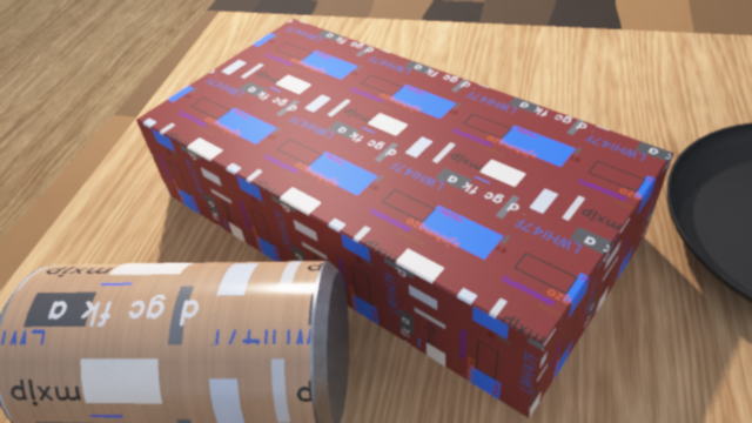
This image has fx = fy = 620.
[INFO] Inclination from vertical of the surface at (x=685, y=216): 59°
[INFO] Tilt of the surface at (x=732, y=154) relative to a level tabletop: 32°
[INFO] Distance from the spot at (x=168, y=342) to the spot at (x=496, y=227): 13.0 centimetres
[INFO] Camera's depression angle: 46°
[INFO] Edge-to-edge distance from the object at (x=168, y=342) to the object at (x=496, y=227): 0.7 centimetres
